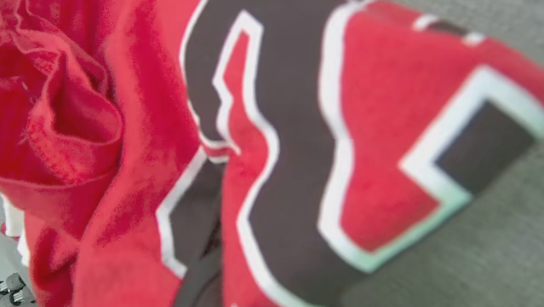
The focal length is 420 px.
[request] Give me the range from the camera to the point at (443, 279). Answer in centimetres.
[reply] About 12.4 centimetres.
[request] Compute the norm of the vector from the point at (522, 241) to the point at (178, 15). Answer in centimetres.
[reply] Looks like 11.1 centimetres.
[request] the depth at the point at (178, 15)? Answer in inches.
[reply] Looks like 4.2 inches.
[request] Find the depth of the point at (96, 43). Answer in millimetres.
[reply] I'd estimate 166 millimetres.
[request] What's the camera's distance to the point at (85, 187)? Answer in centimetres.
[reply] Looks like 13.9 centimetres.
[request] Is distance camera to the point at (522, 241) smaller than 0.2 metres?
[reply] yes
